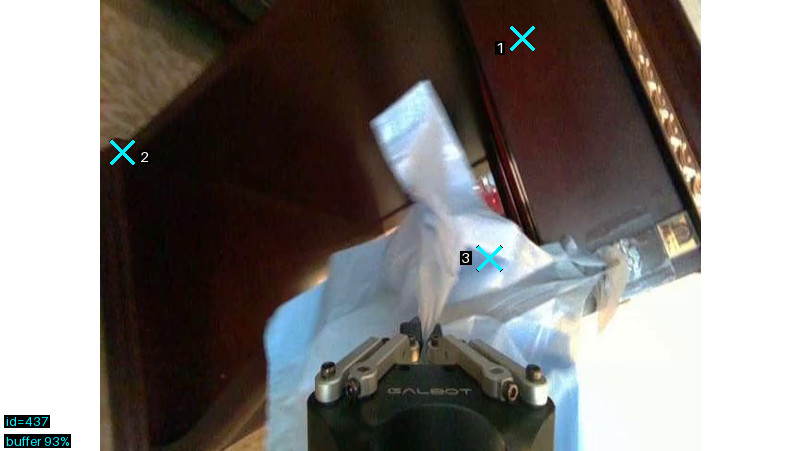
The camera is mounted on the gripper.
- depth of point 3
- 24.6 cm
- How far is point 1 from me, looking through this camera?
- 32.5 cm
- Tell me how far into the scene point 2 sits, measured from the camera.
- 51.2 cm
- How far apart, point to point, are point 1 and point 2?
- 63.1 cm
